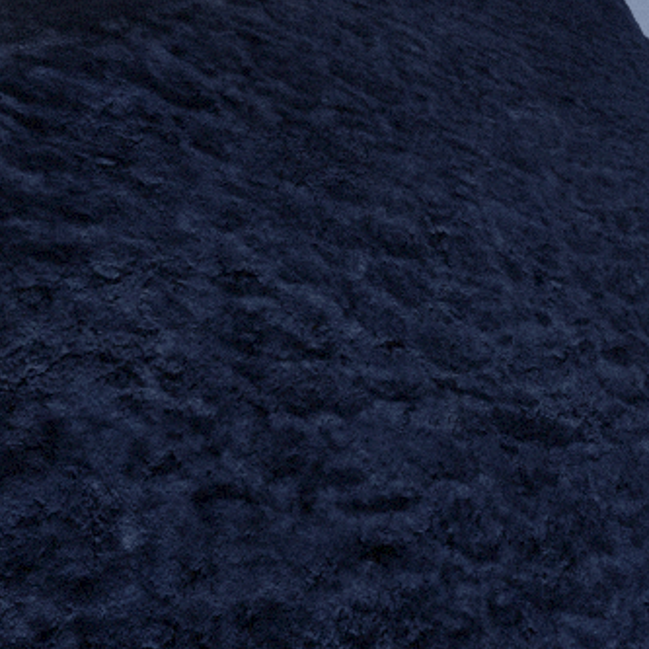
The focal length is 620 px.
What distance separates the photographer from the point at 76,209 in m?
2.09

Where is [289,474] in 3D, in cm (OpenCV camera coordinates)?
(-10, 48, 196)

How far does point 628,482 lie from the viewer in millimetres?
2571

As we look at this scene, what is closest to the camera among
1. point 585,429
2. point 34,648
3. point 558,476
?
point 34,648

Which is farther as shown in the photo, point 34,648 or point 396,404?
point 396,404

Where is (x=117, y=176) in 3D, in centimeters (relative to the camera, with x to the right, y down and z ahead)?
(-67, -48, 221)

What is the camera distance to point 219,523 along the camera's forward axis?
181 centimetres

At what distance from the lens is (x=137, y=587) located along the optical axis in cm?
165

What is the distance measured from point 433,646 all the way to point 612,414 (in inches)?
56.3

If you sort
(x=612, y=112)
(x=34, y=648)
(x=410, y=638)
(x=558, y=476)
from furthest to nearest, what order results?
(x=612, y=112) > (x=558, y=476) > (x=410, y=638) > (x=34, y=648)

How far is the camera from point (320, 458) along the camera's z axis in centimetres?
203

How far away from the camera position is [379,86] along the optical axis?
9.99 ft

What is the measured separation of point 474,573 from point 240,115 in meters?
1.94

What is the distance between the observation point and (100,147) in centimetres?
223

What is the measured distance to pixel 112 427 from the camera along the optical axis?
1.82m

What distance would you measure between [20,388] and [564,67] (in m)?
3.64

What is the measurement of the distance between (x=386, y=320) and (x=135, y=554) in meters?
1.21

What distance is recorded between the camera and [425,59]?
3.32 meters

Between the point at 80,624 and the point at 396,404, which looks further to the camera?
the point at 396,404

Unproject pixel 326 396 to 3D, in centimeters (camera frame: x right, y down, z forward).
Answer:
(2, 25, 214)

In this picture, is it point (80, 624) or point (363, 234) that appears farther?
point (363, 234)

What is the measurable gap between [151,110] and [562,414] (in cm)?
202

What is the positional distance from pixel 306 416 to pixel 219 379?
0.31 metres
